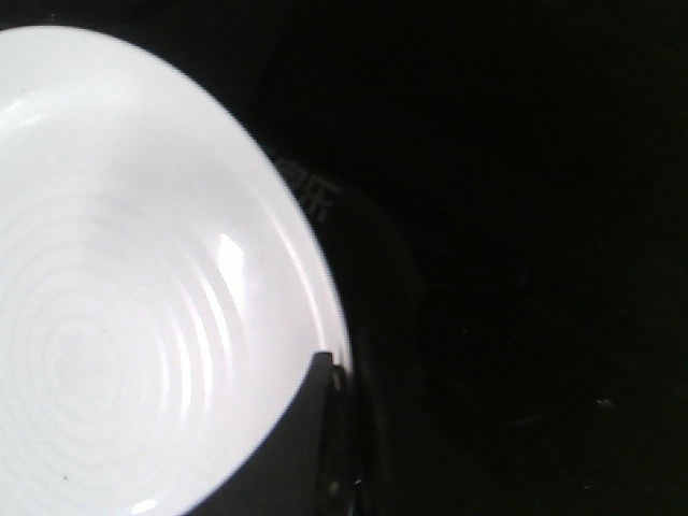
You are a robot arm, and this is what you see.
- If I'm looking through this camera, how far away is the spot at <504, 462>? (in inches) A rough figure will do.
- Approximately 7 inches.
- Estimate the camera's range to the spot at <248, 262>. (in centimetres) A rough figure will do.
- The spot at <248, 262> sits about 13 centimetres away.
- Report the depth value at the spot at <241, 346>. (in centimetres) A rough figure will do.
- Estimated at 13 centimetres.
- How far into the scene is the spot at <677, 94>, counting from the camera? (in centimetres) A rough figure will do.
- Around 18 centimetres.
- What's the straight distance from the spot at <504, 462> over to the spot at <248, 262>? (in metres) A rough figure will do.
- Roughly 0.11 metres.
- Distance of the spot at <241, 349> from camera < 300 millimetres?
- yes
